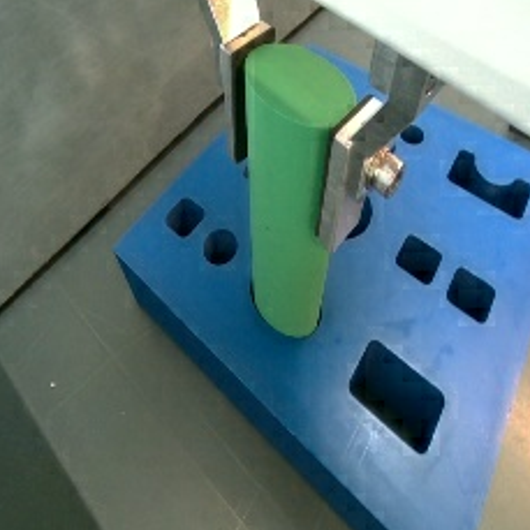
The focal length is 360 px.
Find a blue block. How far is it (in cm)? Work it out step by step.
Position in the image: (394, 410)
Endpoints: (119, 244), (524, 361)
Apparent size = sqrt((524 - 119)**2 + (361 - 244)**2) = 422 px
Actual size ~ 24.1 cm
Depth = focal length * actual size / apparent size = 360 * 24.1 / 422 = 20.6 cm
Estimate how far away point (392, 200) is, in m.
0.24
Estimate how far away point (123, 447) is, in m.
0.23
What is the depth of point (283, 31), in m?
0.43
